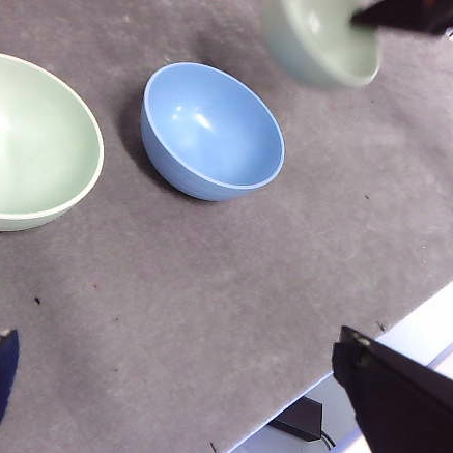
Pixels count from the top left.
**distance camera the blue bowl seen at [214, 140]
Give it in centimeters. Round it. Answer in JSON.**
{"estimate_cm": 47}

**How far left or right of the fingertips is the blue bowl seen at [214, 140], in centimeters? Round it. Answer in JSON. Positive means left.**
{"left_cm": -3}

